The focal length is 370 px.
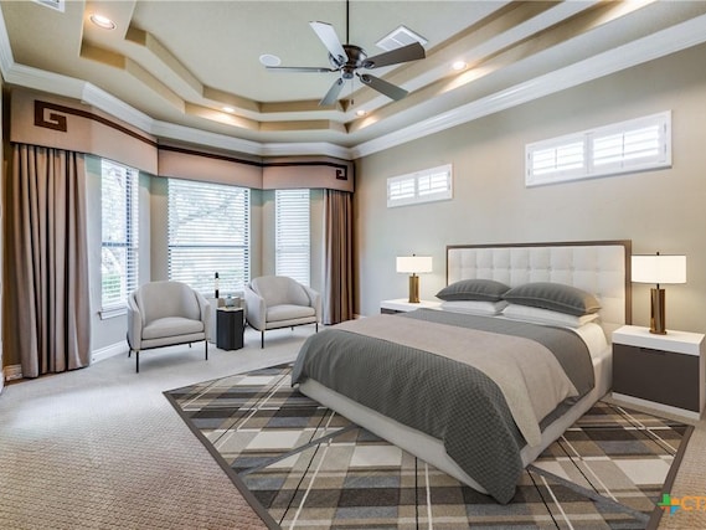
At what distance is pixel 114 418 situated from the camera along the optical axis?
280 centimetres

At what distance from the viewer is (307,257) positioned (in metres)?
6.37

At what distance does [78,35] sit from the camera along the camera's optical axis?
10.2ft

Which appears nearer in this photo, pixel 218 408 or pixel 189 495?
pixel 189 495

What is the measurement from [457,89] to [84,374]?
4.96m

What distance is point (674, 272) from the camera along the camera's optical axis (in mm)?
2695

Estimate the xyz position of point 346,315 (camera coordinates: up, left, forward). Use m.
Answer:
(-0.88, 0.10, 6.34)

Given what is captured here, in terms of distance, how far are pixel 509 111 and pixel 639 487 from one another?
3736mm

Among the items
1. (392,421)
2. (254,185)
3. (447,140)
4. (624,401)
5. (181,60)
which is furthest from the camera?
(254,185)

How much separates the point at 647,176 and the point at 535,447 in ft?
8.73

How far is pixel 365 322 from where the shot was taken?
3.26m

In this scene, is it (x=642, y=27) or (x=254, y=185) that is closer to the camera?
(x=642, y=27)

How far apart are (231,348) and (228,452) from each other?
8.42 ft

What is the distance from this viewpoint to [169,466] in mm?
2163

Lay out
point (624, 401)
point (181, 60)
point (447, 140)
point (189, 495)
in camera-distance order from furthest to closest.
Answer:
point (447, 140) > point (181, 60) > point (624, 401) > point (189, 495)

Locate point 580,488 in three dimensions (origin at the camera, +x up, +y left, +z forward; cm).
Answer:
(-115, -117, 184)

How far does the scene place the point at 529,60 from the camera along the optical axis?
3.39m

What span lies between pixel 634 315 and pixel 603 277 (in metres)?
0.42

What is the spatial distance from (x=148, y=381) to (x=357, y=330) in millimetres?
2205

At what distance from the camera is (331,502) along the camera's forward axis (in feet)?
5.95

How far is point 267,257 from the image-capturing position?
6.36m

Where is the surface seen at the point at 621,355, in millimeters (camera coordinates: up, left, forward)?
(-732, -2166, 2877)
